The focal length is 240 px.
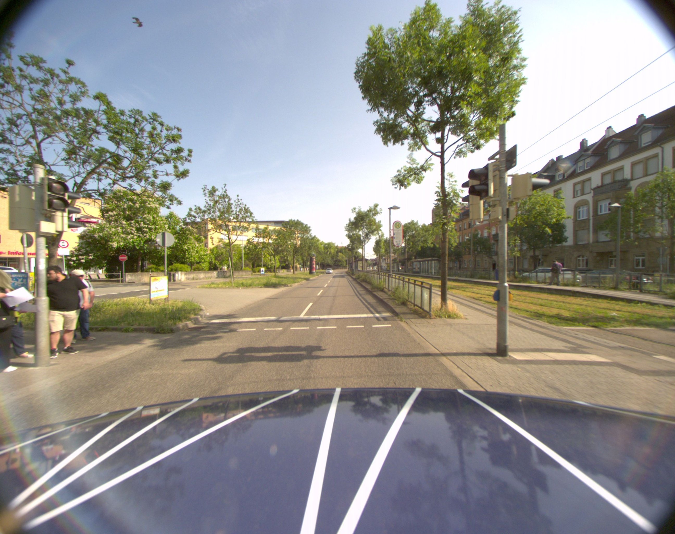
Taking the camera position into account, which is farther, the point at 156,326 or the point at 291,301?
the point at 291,301

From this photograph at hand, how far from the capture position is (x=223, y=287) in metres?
17.3

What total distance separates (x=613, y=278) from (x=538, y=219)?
5311mm

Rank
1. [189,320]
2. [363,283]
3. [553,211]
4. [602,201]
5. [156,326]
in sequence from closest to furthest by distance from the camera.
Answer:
[156,326] < [189,320] < [553,211] < [363,283] < [602,201]

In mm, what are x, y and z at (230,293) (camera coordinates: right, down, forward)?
(-7087, 1539, 15556)

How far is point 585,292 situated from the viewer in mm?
12044

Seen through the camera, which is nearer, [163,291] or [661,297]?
[163,291]

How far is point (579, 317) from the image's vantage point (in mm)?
7703

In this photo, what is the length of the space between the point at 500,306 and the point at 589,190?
150ft

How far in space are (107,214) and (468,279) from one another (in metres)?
27.5

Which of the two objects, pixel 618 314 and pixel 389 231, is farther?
pixel 389 231

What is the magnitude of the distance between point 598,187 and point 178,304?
47314mm

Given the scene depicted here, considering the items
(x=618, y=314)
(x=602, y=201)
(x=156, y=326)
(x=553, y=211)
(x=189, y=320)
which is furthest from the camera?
(x=602, y=201)

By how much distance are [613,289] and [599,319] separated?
27.1ft

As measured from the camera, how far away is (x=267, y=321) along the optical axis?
7.76 m

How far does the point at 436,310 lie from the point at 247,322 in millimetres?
6068

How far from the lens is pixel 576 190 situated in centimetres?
3519

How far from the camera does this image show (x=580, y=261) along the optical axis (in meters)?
36.4

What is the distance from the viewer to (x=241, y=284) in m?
18.8

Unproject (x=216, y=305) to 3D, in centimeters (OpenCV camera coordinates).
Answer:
(-569, 167, 1105)

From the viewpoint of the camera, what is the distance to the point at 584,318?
780 centimetres

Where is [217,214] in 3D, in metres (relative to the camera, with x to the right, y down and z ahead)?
(-9.77, -4.45, 19.14)

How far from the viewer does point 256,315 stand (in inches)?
353
